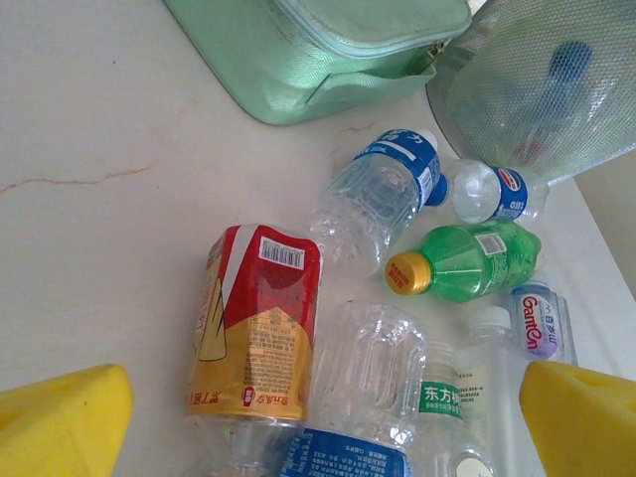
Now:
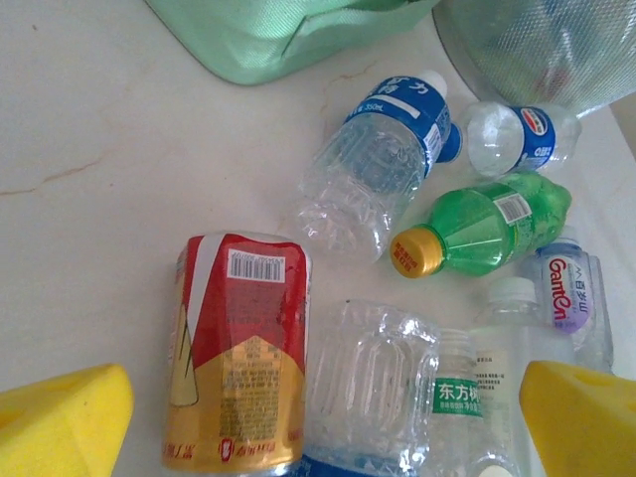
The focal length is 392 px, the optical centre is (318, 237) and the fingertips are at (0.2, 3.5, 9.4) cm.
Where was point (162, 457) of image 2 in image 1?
[188, 406]
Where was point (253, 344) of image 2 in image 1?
[276, 313]
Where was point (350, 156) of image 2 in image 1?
[358, 183]
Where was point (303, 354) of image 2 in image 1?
[313, 334]
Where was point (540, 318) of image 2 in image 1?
[515, 343]
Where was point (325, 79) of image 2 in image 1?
[336, 129]
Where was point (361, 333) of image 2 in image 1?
[361, 324]
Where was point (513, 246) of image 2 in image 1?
[490, 277]
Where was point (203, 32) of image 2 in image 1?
[243, 78]
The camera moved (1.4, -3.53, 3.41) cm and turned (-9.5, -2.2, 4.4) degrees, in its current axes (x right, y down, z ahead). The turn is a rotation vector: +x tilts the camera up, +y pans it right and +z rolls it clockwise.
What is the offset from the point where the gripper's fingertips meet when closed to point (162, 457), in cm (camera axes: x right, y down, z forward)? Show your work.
In image 1: (188, 406)
Lens distortion: small
Without the rotation = (188, 406) rotated by (9.5, 2.2, -4.4) degrees = (221, 340)
Disparity in y = 340 - 457 = -117 px
Pixels from centre = 340 - 237 = 103 px
Depth = (focal length * move down - pixels from centre * move ahead) / disparity = (392 * (-3.53) - 103 * 3.41) / (-117) = (-1383.76 - 351.23) / (-117) = -1734.99 / (-117) = 14.8 cm
Right of the camera = (x - centre x) * depth / focal length = (162 - 318) * 14.8 / 392 = -5.9 cm
Down from the camera = (y - centre y) * depth / focal length = (457 - 237) * 14.8 / 392 = 8.3 cm
Offset = (right, down, depth) - fingertips = (-5.9, 8.3, 14.8) - (0.2, 3.5, 9.4) = (-6.1, 4.8, 5.4) cm
If I closed now, would that point be between the fingertips? no
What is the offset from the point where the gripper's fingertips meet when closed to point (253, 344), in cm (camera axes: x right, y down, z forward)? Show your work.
In image 1: (276, 313)
Lens distortion: small
Without the rotation = (276, 313) rotated by (9.5, 2.2, -4.4) degrees = (295, 249)
Disparity in y = 249 - 344 = -95 px
Pixels from centre = 249 - 237 = 12 px
Depth = (focal length * move down - pixels from centre * move ahead) / disparity = (392 * (-3.53) - 12 * 3.41) / (-95) = (-1383.76 - 40.92) / (-95) = -1424.68 / (-95) = 15.0 cm
Right of the camera = (x - centre x) * depth / focal length = (253 - 318) * 15.0 / 392 = -2.5 cm
Down from the camera = (y - centre y) * depth / focal length = (344 - 237) * 15.0 / 392 = 4.1 cm
Offset = (right, down, depth) - fingertips = (-2.5, 4.1, 15.0) - (0.2, 3.5, 9.4) = (-2.7, 0.6, 5.6) cm
If I closed now, would that point be between the fingertips? no
